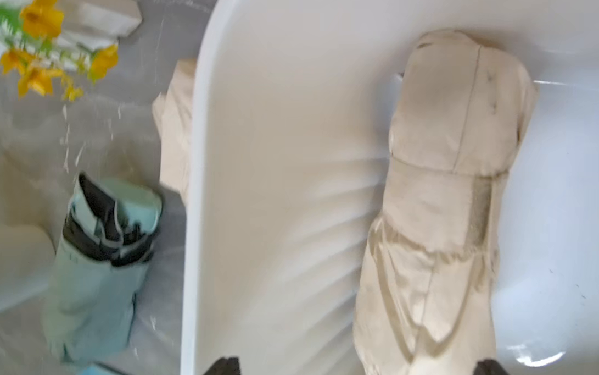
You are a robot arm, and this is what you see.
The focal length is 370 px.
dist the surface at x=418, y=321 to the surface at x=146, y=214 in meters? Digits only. 0.244
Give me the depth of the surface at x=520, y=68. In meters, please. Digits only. 0.136
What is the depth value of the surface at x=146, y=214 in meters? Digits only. 0.327
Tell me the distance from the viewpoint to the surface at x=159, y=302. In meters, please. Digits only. 0.368
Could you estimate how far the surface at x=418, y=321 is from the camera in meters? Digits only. 0.162
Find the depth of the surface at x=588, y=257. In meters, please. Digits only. 0.173
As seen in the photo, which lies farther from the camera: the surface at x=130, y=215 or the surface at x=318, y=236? surface at x=130, y=215
